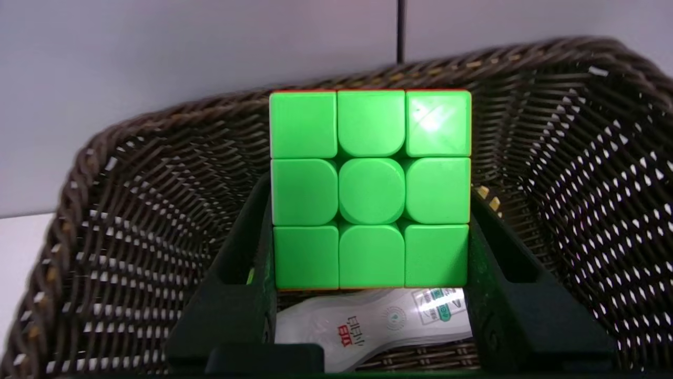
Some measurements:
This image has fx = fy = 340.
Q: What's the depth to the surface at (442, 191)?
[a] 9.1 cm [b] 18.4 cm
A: a
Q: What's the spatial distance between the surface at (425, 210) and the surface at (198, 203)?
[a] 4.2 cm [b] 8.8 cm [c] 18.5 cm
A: c
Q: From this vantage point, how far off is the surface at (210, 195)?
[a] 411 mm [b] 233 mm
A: b
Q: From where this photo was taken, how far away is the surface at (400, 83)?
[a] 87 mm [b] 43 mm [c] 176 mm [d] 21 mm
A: c
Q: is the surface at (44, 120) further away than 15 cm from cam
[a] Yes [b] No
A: a
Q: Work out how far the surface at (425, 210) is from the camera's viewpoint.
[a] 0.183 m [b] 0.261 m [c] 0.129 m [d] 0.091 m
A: d
